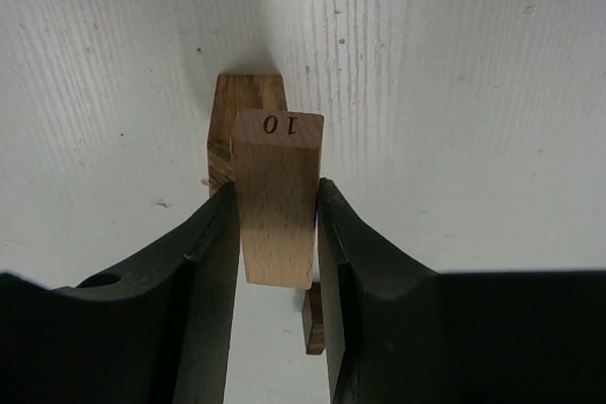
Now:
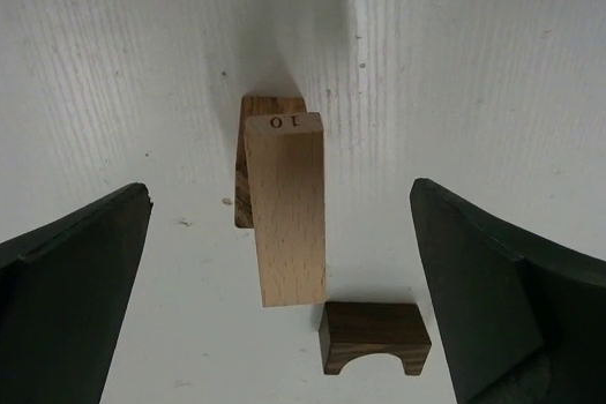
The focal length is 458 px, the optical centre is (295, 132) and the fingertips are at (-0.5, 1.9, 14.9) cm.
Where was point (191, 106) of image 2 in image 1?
[166, 84]
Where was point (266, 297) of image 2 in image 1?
[249, 276]
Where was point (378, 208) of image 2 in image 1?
[359, 187]
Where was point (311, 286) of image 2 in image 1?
[296, 276]
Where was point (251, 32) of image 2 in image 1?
[225, 7]
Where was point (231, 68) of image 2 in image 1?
[206, 44]
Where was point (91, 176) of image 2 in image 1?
[65, 156]
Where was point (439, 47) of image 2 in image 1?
[420, 23]
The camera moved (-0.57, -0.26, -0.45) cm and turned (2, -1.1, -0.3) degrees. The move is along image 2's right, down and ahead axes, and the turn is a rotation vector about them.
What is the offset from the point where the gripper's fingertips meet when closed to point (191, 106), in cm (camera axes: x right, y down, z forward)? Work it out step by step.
In image 1: (166, 84)
Lens distortion: small
Without the rotation = (166, 84) rotated by (-2, 1.1, 0.3) degrees = (176, 100)
Shift in x = 176 - 191 = -15 px
Pixels from centre = 176 - 295 = -119 px
Depth = (focal length · move right - pixels from centre · move ahead) / shift = (458 · (-0.57) - (-119) · (-0.45)) / (-15) = (-261.06 - 53.55) / (-15) = -314.61 / (-15) = 21.0 cm
Right of the camera = (x - centre x) · depth / focal length = (191 - 295) · 21.0 / 458 = -4.8 cm
Down from the camera = (y - centre y) · depth / focal length = (106 - 132) · 21.0 / 458 = -1.2 cm
Offset = (right, down, depth) - fingertips = (-4.8, -1.2, 21.0) - (-0.5, 1.9, 14.9) = (-4.3, -3.1, 6.1) cm
Between the fingers? no
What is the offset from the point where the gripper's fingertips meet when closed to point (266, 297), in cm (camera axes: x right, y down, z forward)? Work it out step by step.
In image 1: (249, 276)
Lens distortion: small
Without the rotation = (249, 276) rotated by (-2, 1.1, 0.3) degrees = (257, 293)
Shift in x = 257 - 266 = -9 px, too small to triangulate
Depth ≈ 17.2 cm
Right of the camera = (x - centre x) · depth / focal length = (266 - 295) · 17.2 / 458 = -1.1 cm
Down from the camera = (y - centre y) · depth / focal length = (297 - 132) · 17.2 / 458 = 6.2 cm
Offset = (right, down, depth) - fingertips = (-1.1, 6.2, 17.2) - (-0.5, 1.9, 14.9) = (-0.6, 4.3, 2.3) cm
Between the fingers? no
